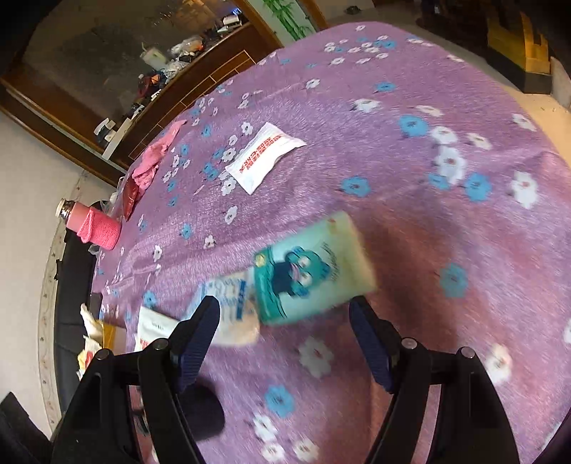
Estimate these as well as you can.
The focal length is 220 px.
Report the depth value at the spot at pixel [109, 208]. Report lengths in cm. around 104.7 centimeters
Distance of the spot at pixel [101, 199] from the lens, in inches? around 50.8 inches
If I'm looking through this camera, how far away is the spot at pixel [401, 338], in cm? around 7.2 centimeters
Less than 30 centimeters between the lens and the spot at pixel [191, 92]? no
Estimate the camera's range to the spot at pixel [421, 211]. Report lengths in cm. around 12.1 centimeters
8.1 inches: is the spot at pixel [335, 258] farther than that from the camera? no
